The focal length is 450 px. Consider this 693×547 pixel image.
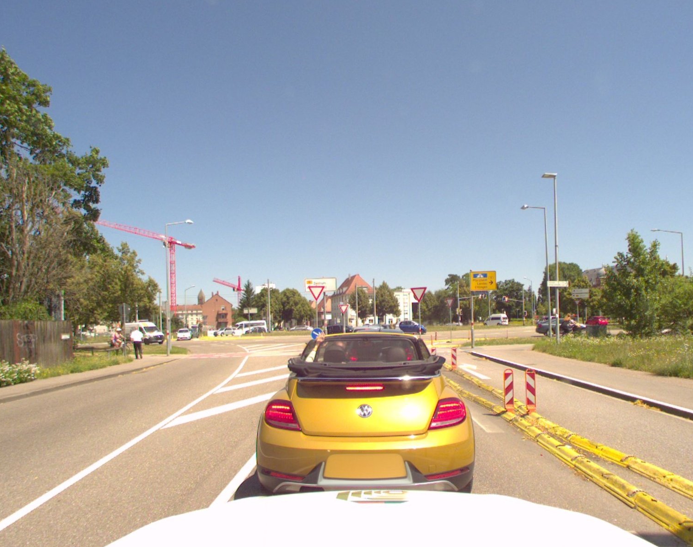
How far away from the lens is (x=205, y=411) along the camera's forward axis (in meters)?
8.24

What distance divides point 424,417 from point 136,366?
1930 cm

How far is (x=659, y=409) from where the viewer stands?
7.19 meters

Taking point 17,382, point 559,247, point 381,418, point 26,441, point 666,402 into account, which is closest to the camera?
point 381,418

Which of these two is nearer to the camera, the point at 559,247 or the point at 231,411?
the point at 231,411

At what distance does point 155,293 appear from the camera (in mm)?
38275

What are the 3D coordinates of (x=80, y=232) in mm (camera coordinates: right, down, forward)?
(-13742, -2002, 24321)

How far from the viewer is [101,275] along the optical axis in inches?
1439

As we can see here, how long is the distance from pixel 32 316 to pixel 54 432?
40.0ft

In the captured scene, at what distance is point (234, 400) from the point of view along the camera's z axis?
9304 millimetres

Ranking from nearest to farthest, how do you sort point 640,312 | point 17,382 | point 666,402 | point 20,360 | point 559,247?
point 666,402 → point 17,382 → point 20,360 → point 559,247 → point 640,312

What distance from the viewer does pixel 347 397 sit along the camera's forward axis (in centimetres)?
340

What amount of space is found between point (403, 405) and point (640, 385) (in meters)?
8.15

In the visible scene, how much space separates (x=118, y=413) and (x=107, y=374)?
31.1 feet

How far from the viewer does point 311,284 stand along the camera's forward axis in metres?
25.8

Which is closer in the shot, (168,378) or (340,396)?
(340,396)

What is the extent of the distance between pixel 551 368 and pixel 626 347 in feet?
14.2

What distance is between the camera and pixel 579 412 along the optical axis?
23.1 feet

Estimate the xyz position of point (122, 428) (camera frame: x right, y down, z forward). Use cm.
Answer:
(-358, 247, 714)

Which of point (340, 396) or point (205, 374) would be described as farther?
point (205, 374)

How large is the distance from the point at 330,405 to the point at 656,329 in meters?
24.6

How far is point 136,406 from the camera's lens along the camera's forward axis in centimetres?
927

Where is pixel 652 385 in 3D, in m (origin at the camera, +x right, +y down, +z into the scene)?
(6.42, 2.32, 8.83)
